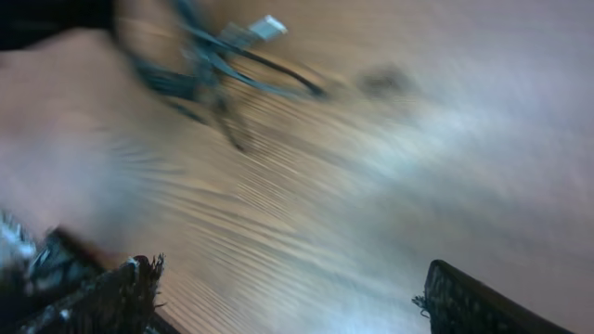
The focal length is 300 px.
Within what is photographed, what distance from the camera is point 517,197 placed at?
0.774 ft

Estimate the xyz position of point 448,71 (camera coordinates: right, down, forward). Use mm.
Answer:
(134, -81, 260)

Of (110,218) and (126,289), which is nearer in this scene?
(126,289)

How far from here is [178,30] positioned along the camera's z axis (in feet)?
1.341

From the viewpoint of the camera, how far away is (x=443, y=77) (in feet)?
0.859

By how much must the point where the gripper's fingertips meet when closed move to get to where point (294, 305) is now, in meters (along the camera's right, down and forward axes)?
(0.000, 0.114, 0.224)

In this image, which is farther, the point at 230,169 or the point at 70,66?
the point at 70,66

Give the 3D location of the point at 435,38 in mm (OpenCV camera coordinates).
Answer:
(125, -113, 265)

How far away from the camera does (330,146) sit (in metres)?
0.306

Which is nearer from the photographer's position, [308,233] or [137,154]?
[308,233]

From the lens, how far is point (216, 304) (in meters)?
0.366

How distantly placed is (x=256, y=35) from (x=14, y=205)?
2.046 feet

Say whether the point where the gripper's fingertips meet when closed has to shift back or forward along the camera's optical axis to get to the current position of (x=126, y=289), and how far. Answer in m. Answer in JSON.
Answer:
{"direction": "back", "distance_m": 0.018}

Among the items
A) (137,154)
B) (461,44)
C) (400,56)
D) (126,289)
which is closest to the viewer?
(126,289)

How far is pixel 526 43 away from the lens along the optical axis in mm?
236

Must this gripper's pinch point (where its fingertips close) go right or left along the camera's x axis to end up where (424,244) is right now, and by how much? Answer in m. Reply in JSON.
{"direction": "right", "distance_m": 0.115}

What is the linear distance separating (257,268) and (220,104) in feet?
0.659

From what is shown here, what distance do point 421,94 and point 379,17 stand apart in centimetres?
8.7

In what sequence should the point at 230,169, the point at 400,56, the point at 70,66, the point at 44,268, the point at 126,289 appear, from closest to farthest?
the point at 126,289 < the point at 400,56 < the point at 230,169 < the point at 44,268 < the point at 70,66

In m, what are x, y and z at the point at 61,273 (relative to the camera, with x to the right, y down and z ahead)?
(-0.337, 0.156, 0.432)

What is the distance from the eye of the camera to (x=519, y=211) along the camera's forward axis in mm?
235

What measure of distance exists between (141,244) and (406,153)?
37.7 centimetres

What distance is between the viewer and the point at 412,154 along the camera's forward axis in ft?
0.891

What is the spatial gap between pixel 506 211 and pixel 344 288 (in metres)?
0.157

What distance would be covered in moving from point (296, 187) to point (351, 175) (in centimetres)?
6.1

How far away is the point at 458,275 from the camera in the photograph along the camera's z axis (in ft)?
0.266

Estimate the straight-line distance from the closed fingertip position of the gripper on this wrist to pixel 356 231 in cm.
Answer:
20.9
